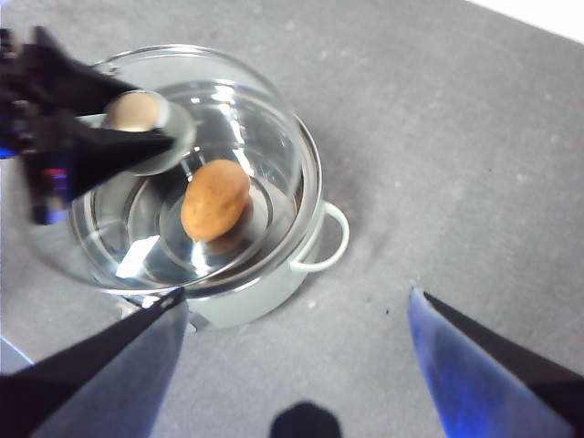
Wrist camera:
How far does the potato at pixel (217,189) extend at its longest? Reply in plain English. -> I make the potato at pixel (217,189) about 9.2 centimeters.
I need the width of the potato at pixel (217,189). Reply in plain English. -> Maybe 6.1 centimeters.
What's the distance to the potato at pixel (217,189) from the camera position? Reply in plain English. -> It's 41.4 centimeters away.
